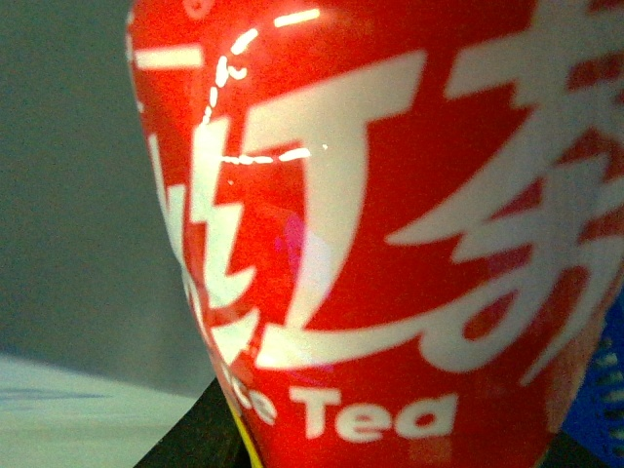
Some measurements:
Question: Pixel [547, 71] or pixel [217, 390], farther from camera?
Answer: pixel [217, 390]

Question: In this picture, how far from the camera is pixel [419, 21]? Report lengths in cm.
Answer: 4.5

Question: What's the camera's distance to pixel [532, 128]? Report lengths in cm.
Answer: 4.9

Question: is the camera less than 13 cm away from pixel [233, 437]
Return a boolean.
Answer: True

Question: Judging from the image, how far is pixel [217, 390] from pixel [206, 447]? Report lengths in cm.
Answer: 1.4

Question: how far away is pixel [206, 447] from the camera in this shot
Report lengths in cm.
Answer: 6.1

